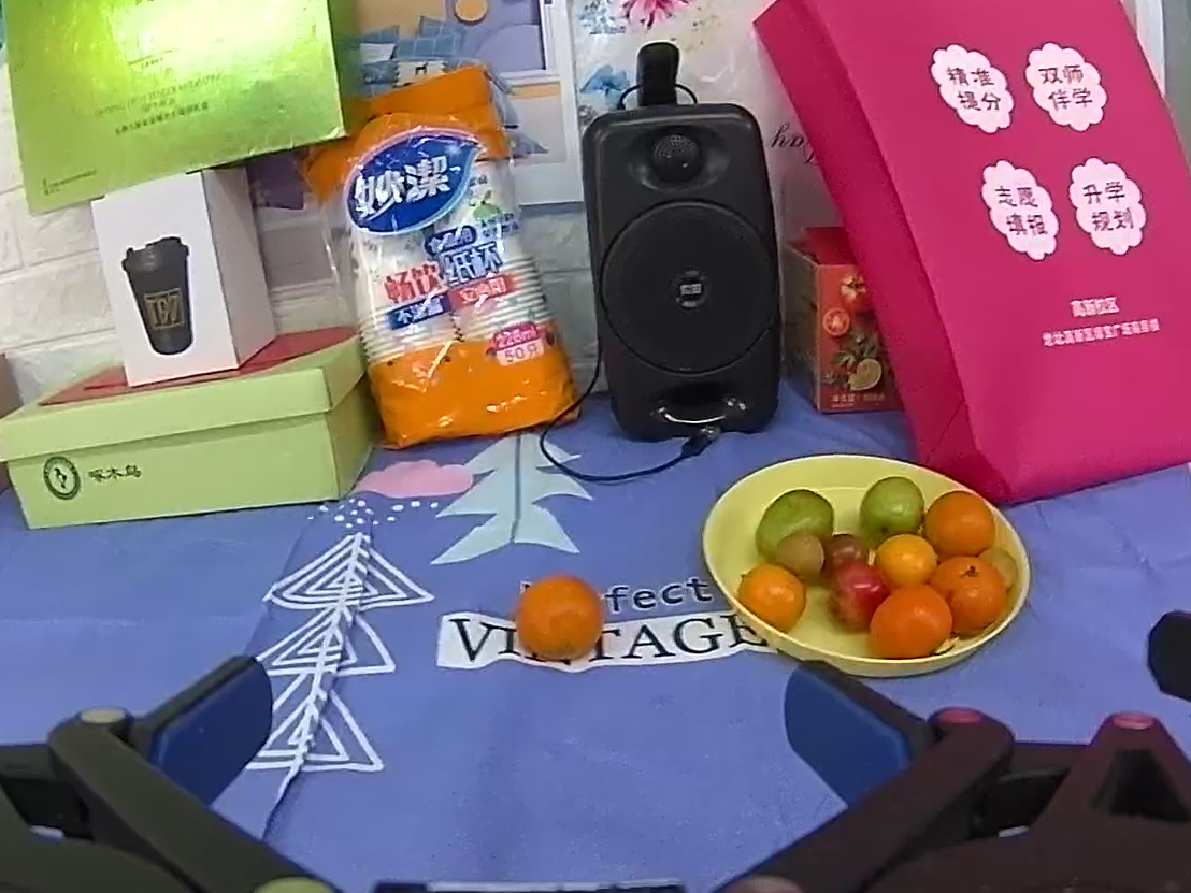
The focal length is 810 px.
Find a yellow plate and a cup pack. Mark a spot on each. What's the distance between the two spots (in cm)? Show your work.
Yellow plate: at (733, 541), depth ≈ 43.9 cm
Cup pack: at (443, 279), depth ≈ 56.8 cm
Difference across the image ≈ 24.9 cm
Depth difference = 56.8 - 43.9 = 12.9 cm
Distance = sqrt(difference across the image^2 + depth difference^2) = sqrt(24.9^2 + 12.9^2) = 28.0 cm
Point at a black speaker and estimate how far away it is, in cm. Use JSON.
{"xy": [685, 267], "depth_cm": 51.6}
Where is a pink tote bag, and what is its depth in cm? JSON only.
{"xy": [1001, 214], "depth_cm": 44.7}
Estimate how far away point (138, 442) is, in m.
0.530
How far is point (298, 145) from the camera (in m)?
0.510
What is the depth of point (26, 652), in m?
0.416
